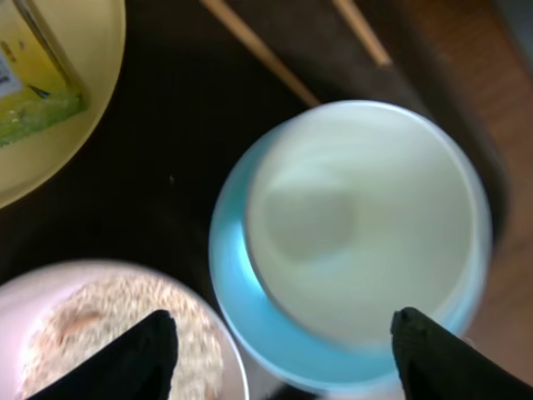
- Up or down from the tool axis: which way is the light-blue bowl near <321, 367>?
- down
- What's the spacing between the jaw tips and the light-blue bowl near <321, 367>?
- 0.068 meters
